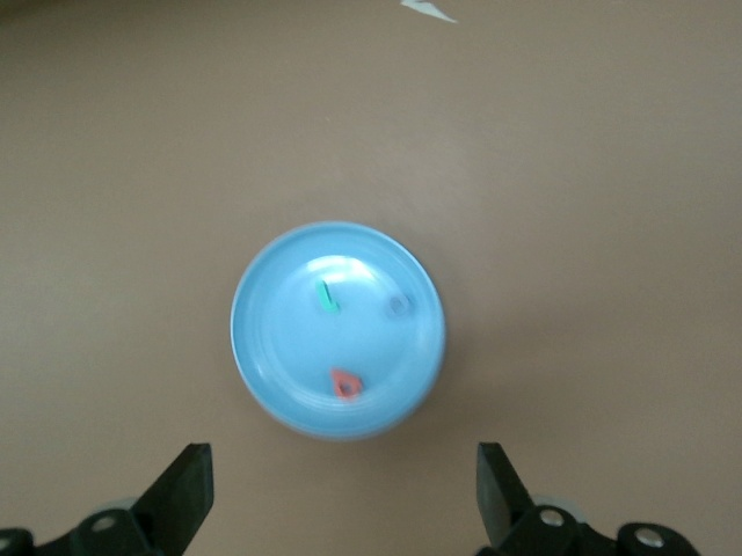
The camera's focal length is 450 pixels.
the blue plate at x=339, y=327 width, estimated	8 in.
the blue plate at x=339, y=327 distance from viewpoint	17 in.
